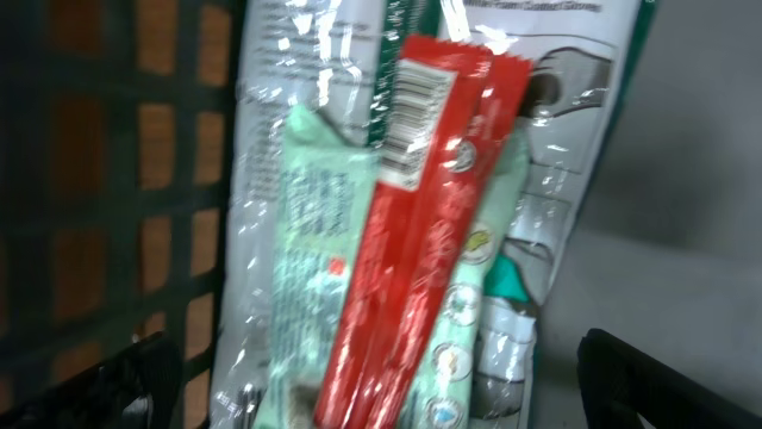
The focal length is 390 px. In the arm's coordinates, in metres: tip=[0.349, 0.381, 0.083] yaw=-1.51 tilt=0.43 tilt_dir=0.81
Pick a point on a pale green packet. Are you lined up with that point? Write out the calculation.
Pale green packet: at (441, 392)
Spot straight below the gripper: (398, 320)
Gap right in the picture: about 0.012 m
Gap up in the picture: about -0.026 m
Picture right, in the arm's axes = (cos(yaw), sin(yaw)) = (cos(-1.51), sin(-1.51)) = (0.061, -0.998)
Picture up, in the arm's axes = (-sin(yaw), cos(yaw)) = (0.998, 0.061)
Move = gap right * picture right + gap up * picture up = 0.012 * (0.061, -0.998) + (-0.026) * (0.998, 0.061) = (-0.025, -0.014) m
Target = tip + move = (0.349, 0.381) + (-0.025, -0.014) = (0.324, 0.367) m
Length of the move = sqrt((-0.025)^2 + (-0.014)^2) = 0.029 m
Lined up (within 0.02 m)? 0.029 >= 0.02, so no
